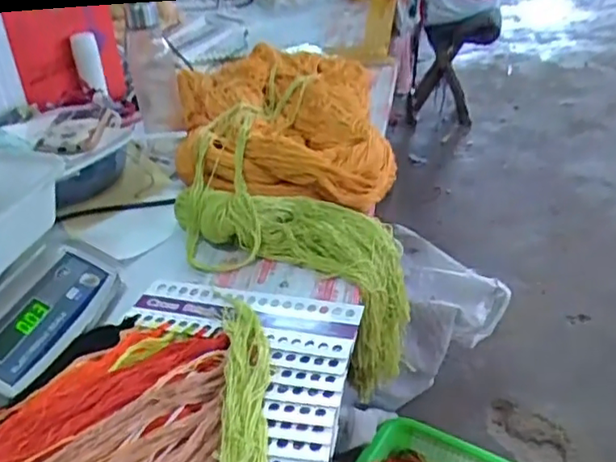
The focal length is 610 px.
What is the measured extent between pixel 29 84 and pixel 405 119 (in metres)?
1.55

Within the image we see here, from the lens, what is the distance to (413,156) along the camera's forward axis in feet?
7.42

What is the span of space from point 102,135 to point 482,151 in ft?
5.44

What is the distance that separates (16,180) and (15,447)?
1.073 ft

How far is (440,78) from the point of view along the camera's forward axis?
9.031 feet

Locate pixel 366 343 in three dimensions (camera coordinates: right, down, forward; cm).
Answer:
(6.6, 12.8, 70.1)

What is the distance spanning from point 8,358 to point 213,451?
22.5 centimetres

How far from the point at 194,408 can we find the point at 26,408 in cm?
14.4

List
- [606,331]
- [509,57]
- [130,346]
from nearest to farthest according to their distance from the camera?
[130,346]
[606,331]
[509,57]

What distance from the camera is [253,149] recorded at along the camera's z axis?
77.5 centimetres

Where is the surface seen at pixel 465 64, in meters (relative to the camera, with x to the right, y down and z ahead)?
(0.616, -0.655, 2.442)

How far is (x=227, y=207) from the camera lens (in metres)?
0.70

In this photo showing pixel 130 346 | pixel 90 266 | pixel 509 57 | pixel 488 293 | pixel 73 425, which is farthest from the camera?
pixel 509 57

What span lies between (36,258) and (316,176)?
13.21 inches

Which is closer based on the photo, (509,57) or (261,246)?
(261,246)

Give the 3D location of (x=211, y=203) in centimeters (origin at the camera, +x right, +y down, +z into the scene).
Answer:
(-11.4, -3.3, 71.9)

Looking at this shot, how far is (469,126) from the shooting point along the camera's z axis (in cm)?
240.6

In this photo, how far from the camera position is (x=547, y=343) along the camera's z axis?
1465 millimetres

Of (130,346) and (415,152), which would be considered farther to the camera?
(415,152)

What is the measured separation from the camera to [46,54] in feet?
3.16

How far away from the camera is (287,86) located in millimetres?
1017

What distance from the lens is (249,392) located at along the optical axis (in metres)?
0.52

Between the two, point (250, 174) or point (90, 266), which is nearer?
point (90, 266)
